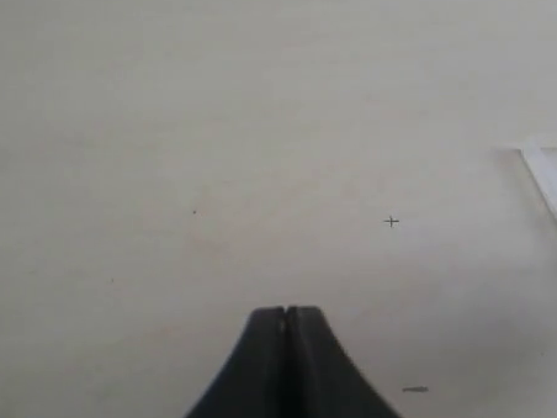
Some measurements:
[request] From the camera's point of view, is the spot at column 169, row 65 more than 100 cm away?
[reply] no
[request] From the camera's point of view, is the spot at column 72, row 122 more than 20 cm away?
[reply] yes
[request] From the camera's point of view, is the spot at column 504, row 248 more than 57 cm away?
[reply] no
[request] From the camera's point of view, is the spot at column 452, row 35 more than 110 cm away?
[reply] no
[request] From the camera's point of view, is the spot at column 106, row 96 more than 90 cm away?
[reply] no
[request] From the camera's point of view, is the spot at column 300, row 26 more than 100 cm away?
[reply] no
